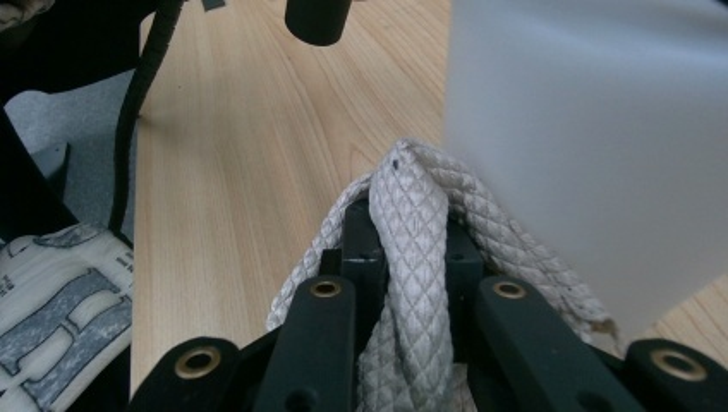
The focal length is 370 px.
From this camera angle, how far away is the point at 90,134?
146.5 cm

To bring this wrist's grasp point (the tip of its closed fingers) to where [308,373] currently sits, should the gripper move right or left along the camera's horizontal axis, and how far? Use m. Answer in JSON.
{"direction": "left", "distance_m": 0.017}

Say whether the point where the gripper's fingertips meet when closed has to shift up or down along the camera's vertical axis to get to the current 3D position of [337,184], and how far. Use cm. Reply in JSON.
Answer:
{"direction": "up", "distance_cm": 2.0}

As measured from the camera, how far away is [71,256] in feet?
0.750

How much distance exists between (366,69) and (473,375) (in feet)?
0.754

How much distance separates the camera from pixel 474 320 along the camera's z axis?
0.074 metres

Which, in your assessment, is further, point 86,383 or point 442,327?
point 86,383

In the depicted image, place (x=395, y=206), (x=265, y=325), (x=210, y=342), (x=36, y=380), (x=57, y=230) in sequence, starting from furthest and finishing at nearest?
(x=57, y=230), (x=36, y=380), (x=265, y=325), (x=395, y=206), (x=210, y=342)

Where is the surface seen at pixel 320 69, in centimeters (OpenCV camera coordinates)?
(-3.1, -10.0, 27.1)

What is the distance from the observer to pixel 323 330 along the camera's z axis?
0.060 metres

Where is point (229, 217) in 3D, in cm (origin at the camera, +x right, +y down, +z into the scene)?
(-7.1, 0.5, 19.9)

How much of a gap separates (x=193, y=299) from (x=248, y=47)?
8.64 inches

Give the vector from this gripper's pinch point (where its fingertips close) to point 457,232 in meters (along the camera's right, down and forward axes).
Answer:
(0.014, -0.002, -0.024)

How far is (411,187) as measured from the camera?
8.6 centimetres

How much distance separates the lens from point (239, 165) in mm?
222

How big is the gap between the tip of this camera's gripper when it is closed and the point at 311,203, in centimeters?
9.2

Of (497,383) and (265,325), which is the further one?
(265,325)

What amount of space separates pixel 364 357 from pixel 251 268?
117 millimetres

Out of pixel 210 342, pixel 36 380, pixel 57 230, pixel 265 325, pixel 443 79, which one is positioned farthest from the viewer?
pixel 57 230

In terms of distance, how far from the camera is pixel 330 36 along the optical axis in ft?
0.473

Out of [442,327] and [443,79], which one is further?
[443,79]

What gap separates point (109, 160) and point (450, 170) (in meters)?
1.579

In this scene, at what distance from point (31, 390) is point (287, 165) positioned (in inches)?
6.48

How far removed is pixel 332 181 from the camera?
20.4cm

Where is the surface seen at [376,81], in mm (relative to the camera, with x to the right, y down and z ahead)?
(10, -85, 253)

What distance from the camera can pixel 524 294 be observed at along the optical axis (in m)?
0.070

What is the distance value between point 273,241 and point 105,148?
5.065ft
